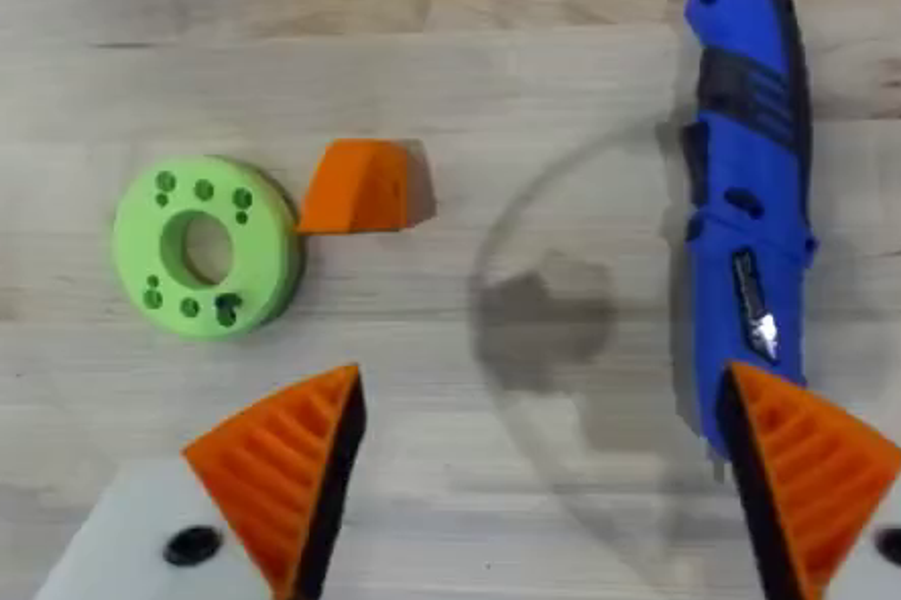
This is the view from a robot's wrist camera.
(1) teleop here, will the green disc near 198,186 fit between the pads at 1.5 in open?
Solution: no
